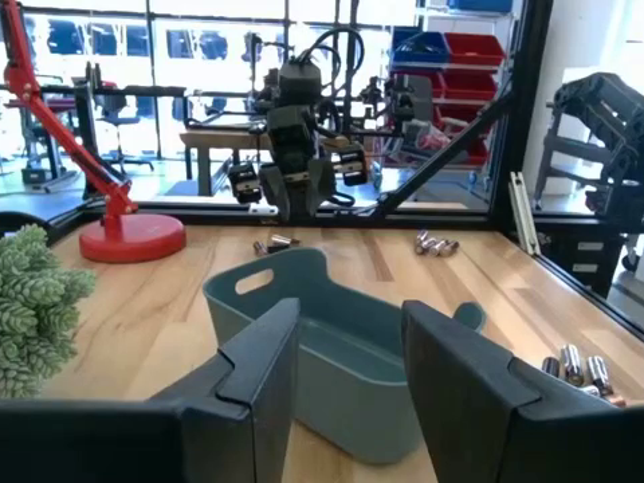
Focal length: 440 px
Tell me whether the hand should shift up or down, as the wrist camera sees it, to point at the silvery cylindrical battery at column 570, row 360.
A: up B: down
B
How big is the sideways gap from the hand to the silvery cylindrical battery at column 570, row 360, and which way?
A: 222 mm right B: 222 mm left
A
what's the forward distance to the silvery cylindrical battery at column 570, row 360 from the fingertips along the tool axis
A: 126 mm B: 236 mm
B
